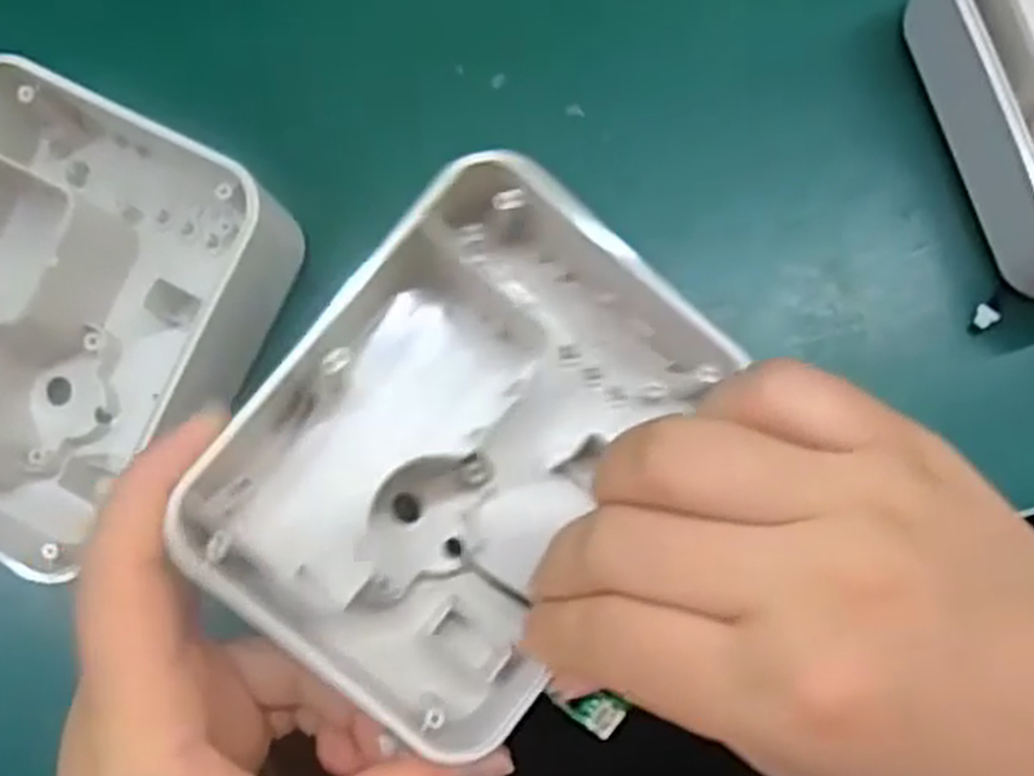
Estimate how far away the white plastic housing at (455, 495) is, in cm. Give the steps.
Edge pixels: (631, 245), (298, 664)
Real size ≈ 14.1 cm
Apparent size = √((631 - 298)² + (664 - 245)²) = 535 px
Focal length ≈ 1010 px
Distance from the camera = focal length × real size / apparent size = 1010 × 14.1 / 535 = 26.6 cm
